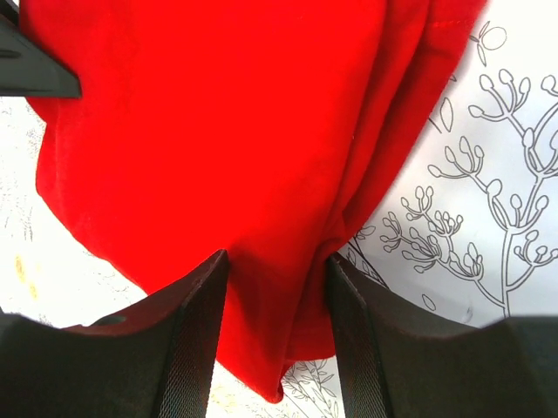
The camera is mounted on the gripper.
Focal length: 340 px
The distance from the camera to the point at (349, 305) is 0.099m.
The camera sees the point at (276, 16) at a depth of 0.130m.
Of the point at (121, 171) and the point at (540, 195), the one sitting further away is the point at (121, 171).
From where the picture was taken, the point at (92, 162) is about 0.226m away.
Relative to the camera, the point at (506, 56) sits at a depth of 0.106m.
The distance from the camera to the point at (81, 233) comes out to 0.247m.
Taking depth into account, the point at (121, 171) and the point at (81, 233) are 0.071m apart.
